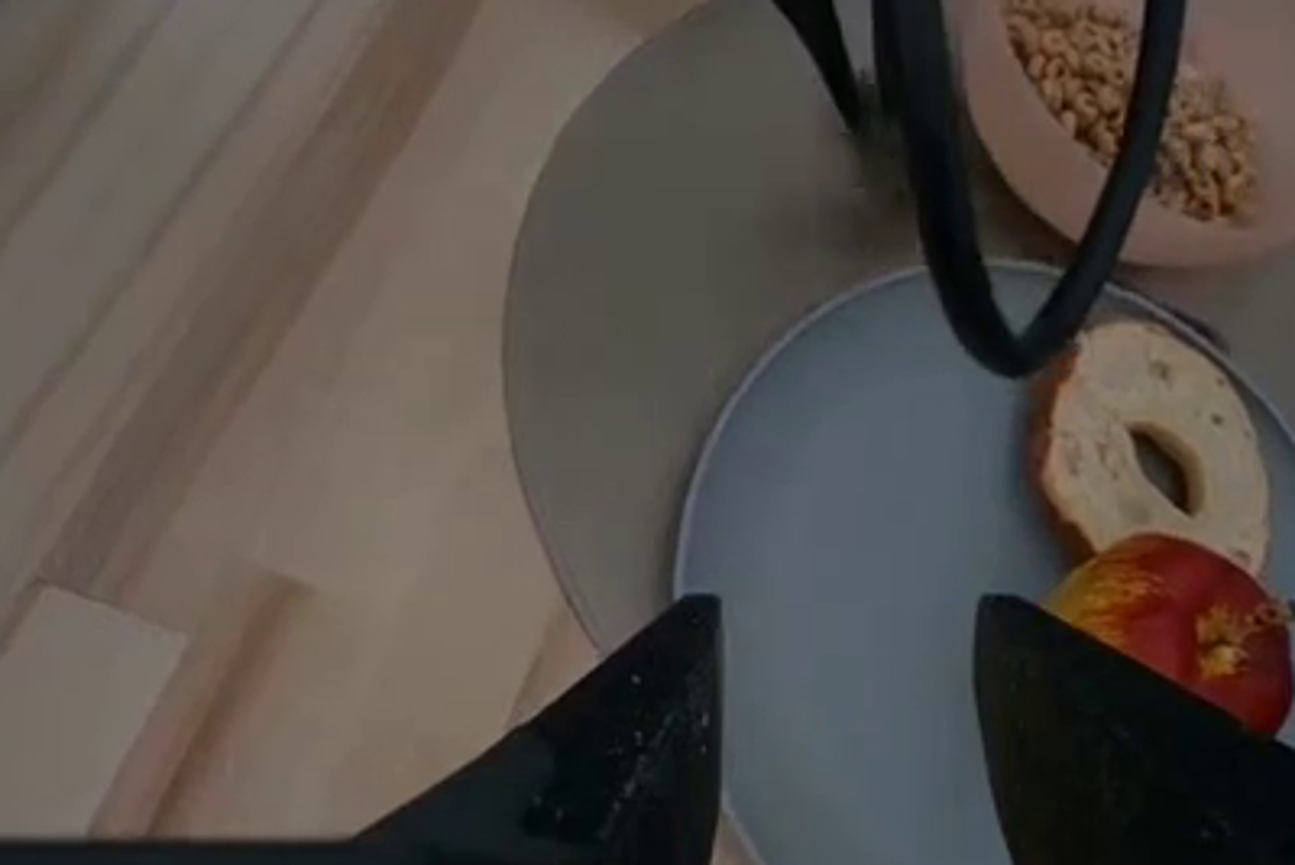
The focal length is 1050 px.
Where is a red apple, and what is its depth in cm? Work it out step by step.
Pixel: (1160, 594)
Edges: (1092, 558), (1291, 673)
Size in the image = √((1291 - 1092)² + (673 - 558)²) = 230 px
Real size ≈ 6.5 cm
Distance = focal length × real size / size in the image = 1050 × 6.5 / 230 = 29.7 cm
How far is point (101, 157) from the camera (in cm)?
33.7
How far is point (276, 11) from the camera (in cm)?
37.0
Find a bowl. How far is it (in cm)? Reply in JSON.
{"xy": [1273, 34], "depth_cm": 45.2}
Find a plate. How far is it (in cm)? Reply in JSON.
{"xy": [866, 523], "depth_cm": 36.9}
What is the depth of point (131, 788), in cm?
28.6
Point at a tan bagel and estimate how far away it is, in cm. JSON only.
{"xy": [1131, 383], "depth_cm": 39.4}
